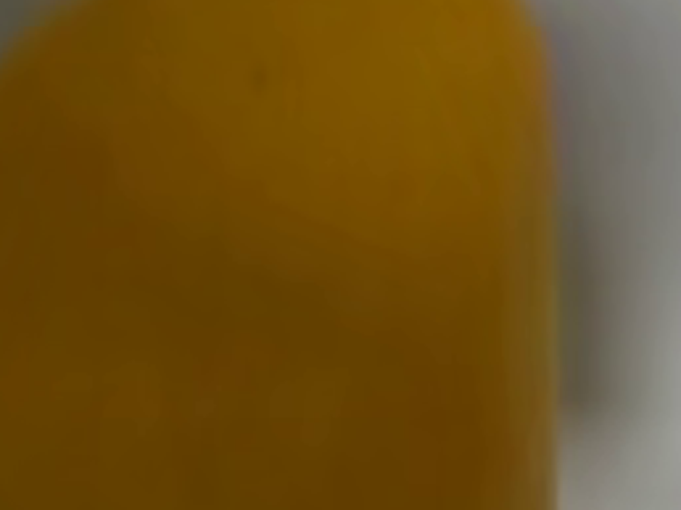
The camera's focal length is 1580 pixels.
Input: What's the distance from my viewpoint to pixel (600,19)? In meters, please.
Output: 0.147m.
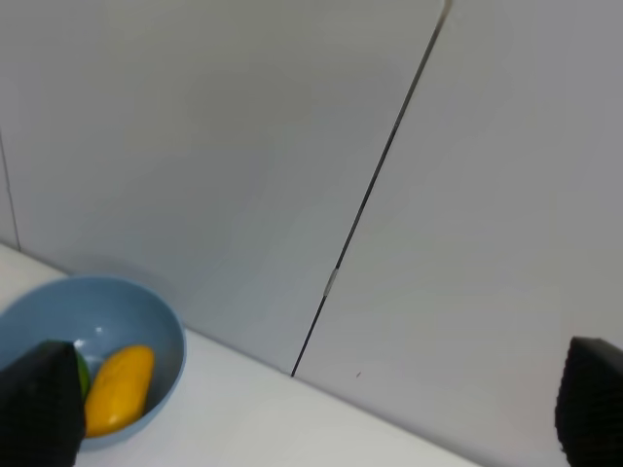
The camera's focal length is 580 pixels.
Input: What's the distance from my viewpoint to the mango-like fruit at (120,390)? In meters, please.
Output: 0.610m.
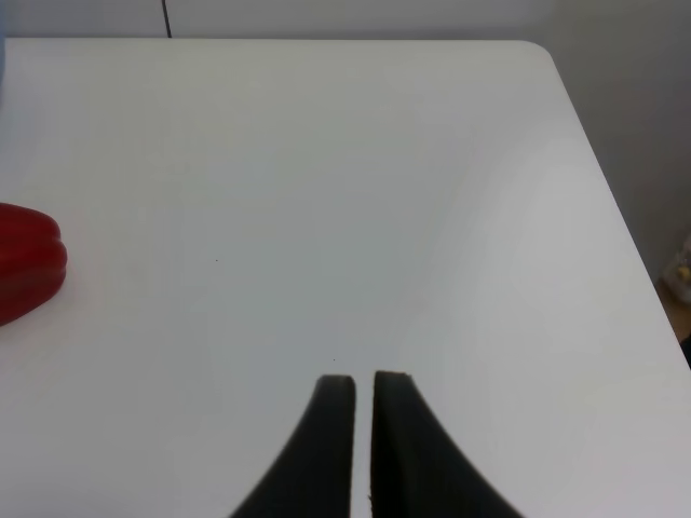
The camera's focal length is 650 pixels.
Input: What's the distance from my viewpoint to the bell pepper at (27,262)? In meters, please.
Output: 0.429m.
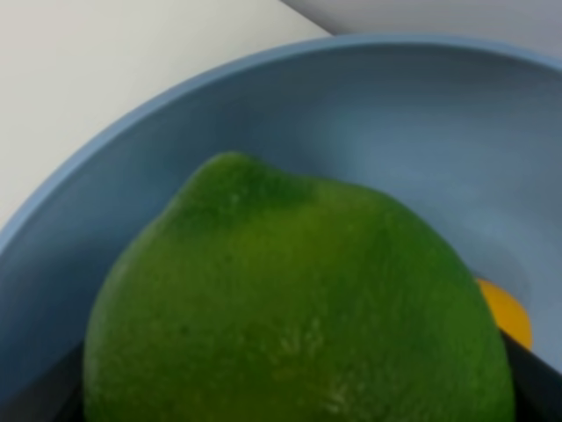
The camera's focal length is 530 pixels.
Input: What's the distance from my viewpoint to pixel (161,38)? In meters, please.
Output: 0.258m.
